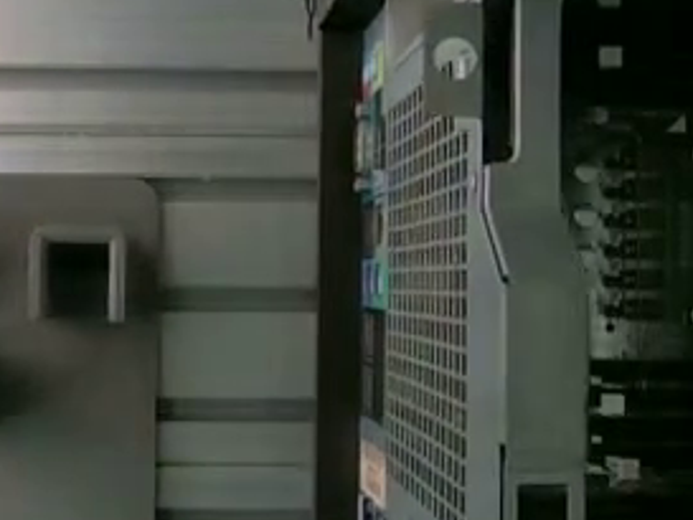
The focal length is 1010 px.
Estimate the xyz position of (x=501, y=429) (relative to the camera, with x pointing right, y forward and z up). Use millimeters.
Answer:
(29, 203, -33)

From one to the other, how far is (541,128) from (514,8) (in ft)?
0.085

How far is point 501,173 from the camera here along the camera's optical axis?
218 mm

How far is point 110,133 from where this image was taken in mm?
358

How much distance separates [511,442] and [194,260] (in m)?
0.185

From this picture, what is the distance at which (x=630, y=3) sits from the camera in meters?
0.364

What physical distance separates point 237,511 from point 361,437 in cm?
5.5

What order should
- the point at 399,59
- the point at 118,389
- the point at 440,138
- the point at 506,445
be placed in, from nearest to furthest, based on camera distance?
the point at 506,445
the point at 440,138
the point at 399,59
the point at 118,389

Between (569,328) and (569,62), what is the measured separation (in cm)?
17.7

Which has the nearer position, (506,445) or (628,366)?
(506,445)

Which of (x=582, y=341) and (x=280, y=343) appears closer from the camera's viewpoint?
(x=582, y=341)

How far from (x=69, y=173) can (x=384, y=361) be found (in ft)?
0.433

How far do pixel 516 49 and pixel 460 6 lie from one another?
1.5 cm

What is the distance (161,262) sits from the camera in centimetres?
35.9

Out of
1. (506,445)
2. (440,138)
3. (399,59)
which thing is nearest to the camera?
(506,445)

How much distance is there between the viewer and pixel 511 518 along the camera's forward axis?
202 millimetres

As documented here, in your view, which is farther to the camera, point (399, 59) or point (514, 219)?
point (399, 59)

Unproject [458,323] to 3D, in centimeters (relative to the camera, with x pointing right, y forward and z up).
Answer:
(2.4, 23.4, -1.4)

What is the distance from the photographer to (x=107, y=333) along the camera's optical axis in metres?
0.349

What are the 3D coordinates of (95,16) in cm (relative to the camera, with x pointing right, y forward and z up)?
(-9.1, 35.7, 8.9)

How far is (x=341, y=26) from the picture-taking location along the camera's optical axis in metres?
0.351

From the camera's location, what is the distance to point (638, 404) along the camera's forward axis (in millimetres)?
364

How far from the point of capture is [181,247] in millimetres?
361
